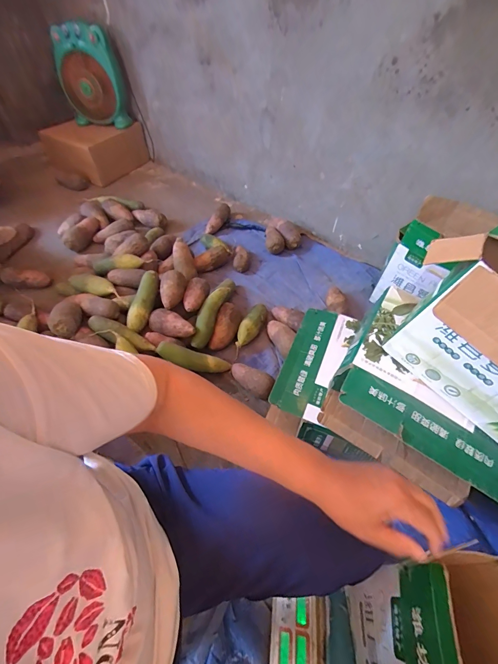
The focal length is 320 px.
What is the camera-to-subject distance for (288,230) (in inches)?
50.31

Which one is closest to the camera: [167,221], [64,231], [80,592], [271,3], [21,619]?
[21,619]

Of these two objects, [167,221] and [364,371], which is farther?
[167,221]

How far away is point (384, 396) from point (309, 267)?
28.01 inches

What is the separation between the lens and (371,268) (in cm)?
121.4

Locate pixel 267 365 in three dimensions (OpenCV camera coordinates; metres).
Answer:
(0.057, 0.100, 0.966)

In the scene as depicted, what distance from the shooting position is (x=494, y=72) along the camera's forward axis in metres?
0.727

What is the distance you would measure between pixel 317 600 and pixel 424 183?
43.34 inches

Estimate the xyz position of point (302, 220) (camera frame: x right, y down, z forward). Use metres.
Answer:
(0.223, -0.463, 1.323)

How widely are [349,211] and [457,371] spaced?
82.1cm

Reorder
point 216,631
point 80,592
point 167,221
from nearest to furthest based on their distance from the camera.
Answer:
point 80,592 → point 216,631 → point 167,221

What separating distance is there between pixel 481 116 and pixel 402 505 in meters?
0.957

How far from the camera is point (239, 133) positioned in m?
1.230

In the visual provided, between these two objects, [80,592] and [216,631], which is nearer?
[80,592]

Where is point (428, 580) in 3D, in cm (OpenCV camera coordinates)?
(19.5, 27.0, 34.6)

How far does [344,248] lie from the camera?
4.154ft

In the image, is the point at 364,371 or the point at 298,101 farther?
the point at 298,101

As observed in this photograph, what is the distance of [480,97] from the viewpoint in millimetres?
770

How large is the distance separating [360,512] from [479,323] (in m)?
0.323

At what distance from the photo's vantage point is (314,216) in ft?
4.249

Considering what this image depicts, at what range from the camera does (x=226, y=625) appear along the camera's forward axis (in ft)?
1.995

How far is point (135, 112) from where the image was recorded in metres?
1.337

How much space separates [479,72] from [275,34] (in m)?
0.580
